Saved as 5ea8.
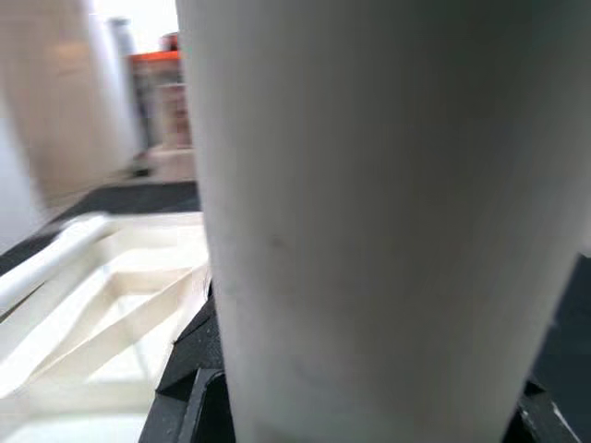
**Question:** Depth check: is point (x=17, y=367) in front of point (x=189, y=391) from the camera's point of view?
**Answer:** Nope.

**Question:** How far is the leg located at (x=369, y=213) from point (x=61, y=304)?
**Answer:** A straight line from the leg located at (x=369, y=213) to point (x=61, y=304) would be 17.0 inches long.

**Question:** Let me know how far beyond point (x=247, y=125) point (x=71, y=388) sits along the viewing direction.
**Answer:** Seen from the camera, point (x=71, y=388) lies further off than point (x=247, y=125) by about 9.7 inches.

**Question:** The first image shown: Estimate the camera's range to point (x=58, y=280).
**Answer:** Point (x=58, y=280) appears at a camera distance of 16.6 inches.

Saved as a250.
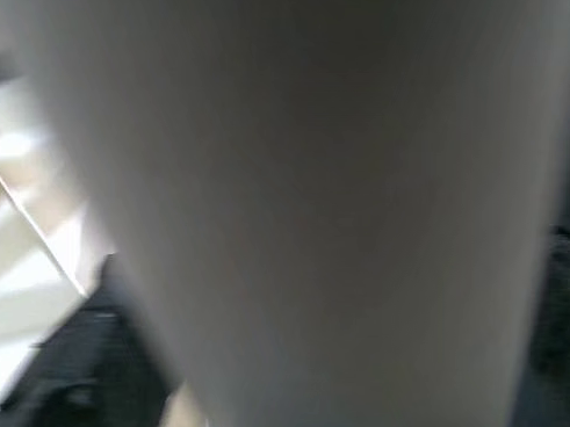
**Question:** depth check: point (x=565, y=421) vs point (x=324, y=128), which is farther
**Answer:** Comparing how far point (x=565, y=421) and point (x=324, y=128) are from the camera, the farther is point (x=565, y=421).

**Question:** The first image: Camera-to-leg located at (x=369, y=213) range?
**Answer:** Measured from the camera, the leg located at (x=369, y=213) is 1.8 inches away.

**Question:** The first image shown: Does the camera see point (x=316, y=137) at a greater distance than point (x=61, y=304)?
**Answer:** Nope.

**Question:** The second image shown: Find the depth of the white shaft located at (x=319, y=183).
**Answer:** Looking through the camera, the white shaft located at (x=319, y=183) is about 1.8 inches away.

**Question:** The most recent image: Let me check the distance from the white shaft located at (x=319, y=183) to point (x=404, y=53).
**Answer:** Point (x=404, y=53) lies at a distance from the white shaft located at (x=319, y=183) of about 0.6 inches.

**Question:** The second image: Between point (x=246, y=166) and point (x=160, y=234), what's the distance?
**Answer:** The estimated distance from point (x=160, y=234) to point (x=246, y=166) is 0.6 inches.

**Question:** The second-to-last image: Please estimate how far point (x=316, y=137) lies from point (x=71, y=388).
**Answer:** distance from point (x=316, y=137) to point (x=71, y=388) is roughly 13.3 inches

